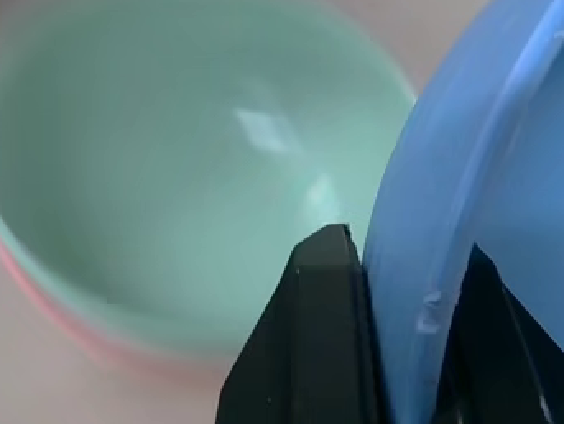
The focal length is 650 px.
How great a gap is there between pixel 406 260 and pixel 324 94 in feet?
0.58

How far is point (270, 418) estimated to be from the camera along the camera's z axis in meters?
0.06

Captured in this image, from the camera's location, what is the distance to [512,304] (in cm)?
7.1

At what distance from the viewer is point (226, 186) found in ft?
0.73

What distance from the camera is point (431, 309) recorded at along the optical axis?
0.202ft

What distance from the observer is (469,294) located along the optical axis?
0.237ft

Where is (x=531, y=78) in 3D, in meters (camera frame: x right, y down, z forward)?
(0.023, -0.012, 0.057)

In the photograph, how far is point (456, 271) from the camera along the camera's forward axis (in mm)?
61

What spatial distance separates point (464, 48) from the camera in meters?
0.08

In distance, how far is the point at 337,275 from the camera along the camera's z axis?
74 mm

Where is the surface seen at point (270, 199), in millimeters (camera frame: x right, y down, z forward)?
(-4, -4, 225)

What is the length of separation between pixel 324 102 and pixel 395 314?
176mm

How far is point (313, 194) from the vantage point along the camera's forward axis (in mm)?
229

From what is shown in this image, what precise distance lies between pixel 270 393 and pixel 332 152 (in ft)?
0.57

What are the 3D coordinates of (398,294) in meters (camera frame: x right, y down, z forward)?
(0.012, 0.009, 0.067)

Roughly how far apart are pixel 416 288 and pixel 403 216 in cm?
1.1
